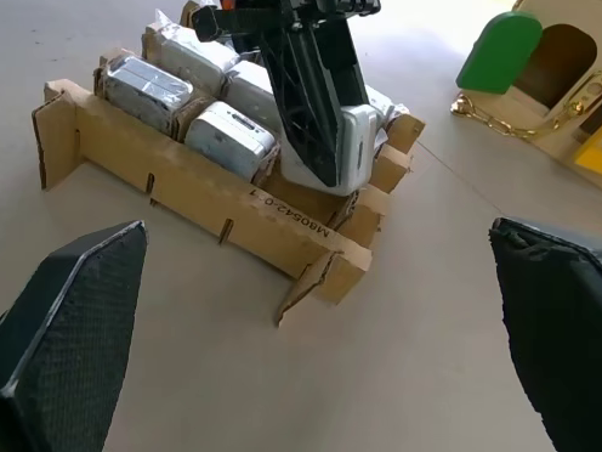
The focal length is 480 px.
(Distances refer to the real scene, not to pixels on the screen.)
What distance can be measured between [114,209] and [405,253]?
0.545 ft

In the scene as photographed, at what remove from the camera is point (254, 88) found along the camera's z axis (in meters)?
0.26

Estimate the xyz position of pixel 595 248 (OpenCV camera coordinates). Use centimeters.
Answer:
(4.4, 0.3, 7.5)

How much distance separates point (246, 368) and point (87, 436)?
14.4 cm

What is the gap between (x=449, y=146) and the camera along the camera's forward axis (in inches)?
15.40

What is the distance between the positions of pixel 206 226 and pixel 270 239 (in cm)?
3.5

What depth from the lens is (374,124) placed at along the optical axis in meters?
0.24

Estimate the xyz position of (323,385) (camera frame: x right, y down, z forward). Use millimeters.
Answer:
(10, 71, 219)

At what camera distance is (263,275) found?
24.5cm

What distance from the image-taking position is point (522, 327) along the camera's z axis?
3.47 inches

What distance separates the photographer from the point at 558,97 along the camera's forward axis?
398 millimetres

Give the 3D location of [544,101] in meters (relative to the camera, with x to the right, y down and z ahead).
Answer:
(0.202, -0.104, 0.404)

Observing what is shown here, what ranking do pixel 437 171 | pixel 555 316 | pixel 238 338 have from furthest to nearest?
pixel 437 171
pixel 238 338
pixel 555 316

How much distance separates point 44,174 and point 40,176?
0.01 meters

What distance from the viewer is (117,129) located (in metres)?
0.23

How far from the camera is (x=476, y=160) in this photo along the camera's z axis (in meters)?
0.39

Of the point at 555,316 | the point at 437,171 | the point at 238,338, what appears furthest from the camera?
the point at 437,171

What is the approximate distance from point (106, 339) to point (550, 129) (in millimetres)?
419

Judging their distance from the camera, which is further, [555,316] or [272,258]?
[272,258]

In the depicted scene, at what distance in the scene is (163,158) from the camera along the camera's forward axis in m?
0.23

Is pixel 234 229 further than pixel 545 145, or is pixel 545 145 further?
pixel 545 145

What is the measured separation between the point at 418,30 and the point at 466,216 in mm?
253

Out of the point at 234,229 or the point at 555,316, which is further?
the point at 234,229
